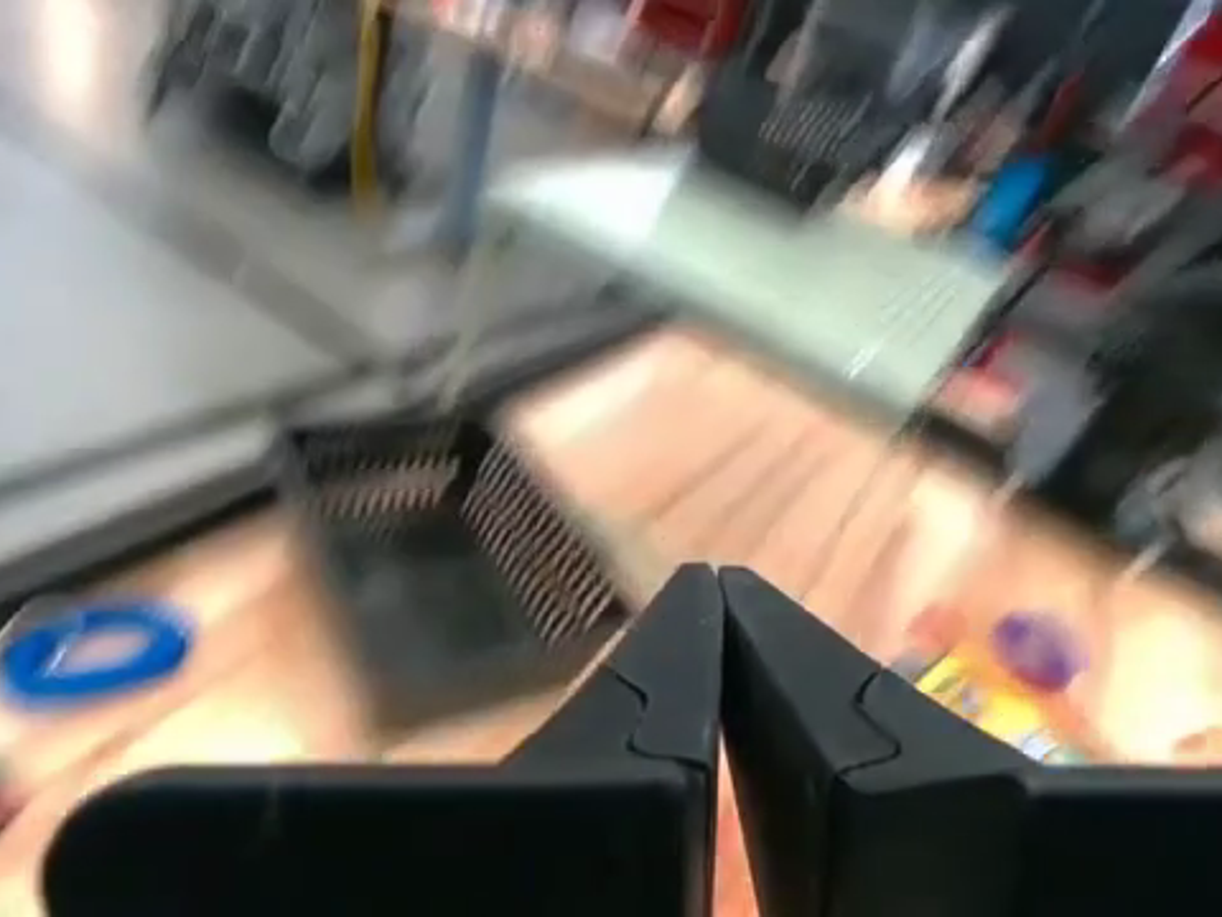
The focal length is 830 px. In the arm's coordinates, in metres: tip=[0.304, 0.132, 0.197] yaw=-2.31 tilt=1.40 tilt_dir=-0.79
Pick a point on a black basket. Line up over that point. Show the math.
Black basket: pixel (464, 574)
Spot straight below the gripper: below the image
Gap right in the image ≈ -0.047 m
Gap up in the image ≈ 0.229 m
Image right, in the arm's axes = (cos(yaw), sin(yaw)) = (cos(-2.31), sin(-2.31)) = (-0.674, -0.739)
Image up, in the arm's axes = (-sin(yaw), cos(yaw)) = (0.739, -0.674)
Move = gap right * image right + gap up * image up = -0.047 * (-0.674, -0.739) + 0.229 * (0.739, -0.674) = (0.201, -0.120) m
Goal = tip + move = (0.304, 0.132) + (0.201, -0.120) = (0.505, 0.012) m
Length of the move = sqrt(0.201^2 + (-0.120)^2) = 0.234 m
Lined up to begin with (within 0.02 m)? 0.234 >= 0.02, so no
